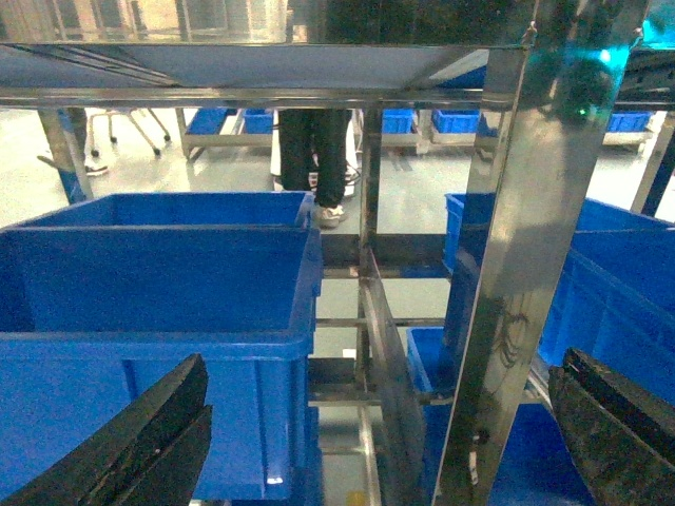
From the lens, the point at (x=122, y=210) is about 97 cm away.
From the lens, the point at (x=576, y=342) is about 51 cm away.
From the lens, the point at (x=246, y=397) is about 34 cm away.
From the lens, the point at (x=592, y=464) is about 9 cm away.
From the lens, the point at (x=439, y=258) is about 106 cm away.
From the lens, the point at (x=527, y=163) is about 17 cm away.
